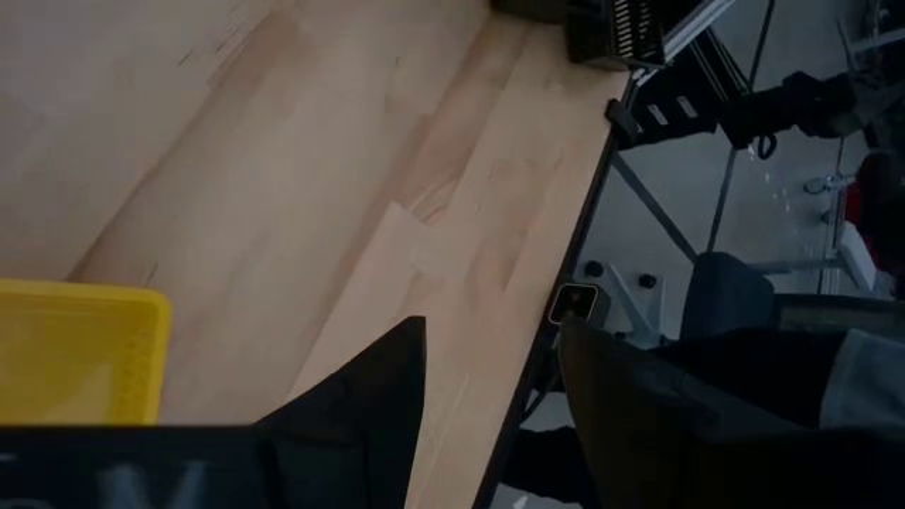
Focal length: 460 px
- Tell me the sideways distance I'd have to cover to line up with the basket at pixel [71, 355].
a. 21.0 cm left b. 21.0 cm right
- a.
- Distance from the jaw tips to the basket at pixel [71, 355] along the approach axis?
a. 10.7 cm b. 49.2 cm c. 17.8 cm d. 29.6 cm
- a.
